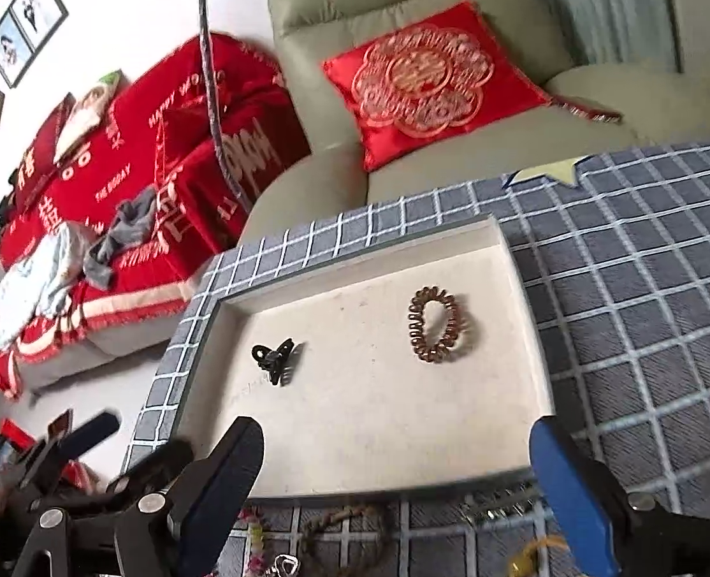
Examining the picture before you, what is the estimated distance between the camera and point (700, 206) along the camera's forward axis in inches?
9.69

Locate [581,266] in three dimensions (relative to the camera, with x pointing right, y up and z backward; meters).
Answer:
(0.175, 0.020, -0.269)

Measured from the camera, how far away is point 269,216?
69.6cm

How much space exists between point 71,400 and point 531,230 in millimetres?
2391

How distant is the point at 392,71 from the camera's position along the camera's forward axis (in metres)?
0.777

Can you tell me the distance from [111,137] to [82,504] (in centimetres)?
180.3

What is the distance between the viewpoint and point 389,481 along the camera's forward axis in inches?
8.71

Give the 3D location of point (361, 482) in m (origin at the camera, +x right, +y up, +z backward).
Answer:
(0.002, -0.123, -0.229)

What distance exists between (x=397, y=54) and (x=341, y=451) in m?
0.842

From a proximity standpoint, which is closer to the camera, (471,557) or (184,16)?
(471,557)

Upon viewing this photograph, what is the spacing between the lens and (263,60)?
1321mm

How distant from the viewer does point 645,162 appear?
1.024 feet

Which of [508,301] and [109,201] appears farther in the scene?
[109,201]

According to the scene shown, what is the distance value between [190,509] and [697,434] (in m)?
0.244

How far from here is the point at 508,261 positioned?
270mm

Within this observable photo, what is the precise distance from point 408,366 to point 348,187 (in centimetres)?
53.2

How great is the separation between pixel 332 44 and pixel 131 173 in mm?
1093

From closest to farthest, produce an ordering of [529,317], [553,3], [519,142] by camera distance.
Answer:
[529,317]
[519,142]
[553,3]

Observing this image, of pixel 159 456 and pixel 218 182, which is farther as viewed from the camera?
pixel 218 182

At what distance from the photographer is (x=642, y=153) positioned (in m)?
0.321

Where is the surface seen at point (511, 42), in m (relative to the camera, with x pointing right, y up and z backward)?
(0.377, 0.642, -0.803)

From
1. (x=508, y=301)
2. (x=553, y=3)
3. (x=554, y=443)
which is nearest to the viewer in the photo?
(x=554, y=443)

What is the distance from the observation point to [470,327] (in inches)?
10.84
